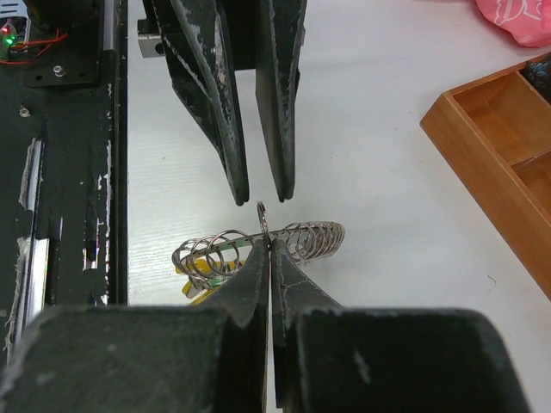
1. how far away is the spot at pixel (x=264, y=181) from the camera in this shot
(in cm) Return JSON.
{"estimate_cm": 31.1}
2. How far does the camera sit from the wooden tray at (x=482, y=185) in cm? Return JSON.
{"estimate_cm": 30.4}
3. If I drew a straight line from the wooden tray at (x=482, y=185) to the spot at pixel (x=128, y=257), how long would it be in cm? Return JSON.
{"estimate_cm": 31.7}
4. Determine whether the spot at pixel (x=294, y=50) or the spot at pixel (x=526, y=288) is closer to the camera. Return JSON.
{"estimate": "spot at pixel (x=294, y=50)"}
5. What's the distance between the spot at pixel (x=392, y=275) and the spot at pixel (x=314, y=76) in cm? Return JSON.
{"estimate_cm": 22.3}
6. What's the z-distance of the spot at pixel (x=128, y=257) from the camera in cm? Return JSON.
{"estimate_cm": 27.4}
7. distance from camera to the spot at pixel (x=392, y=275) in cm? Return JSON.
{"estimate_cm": 28.5}
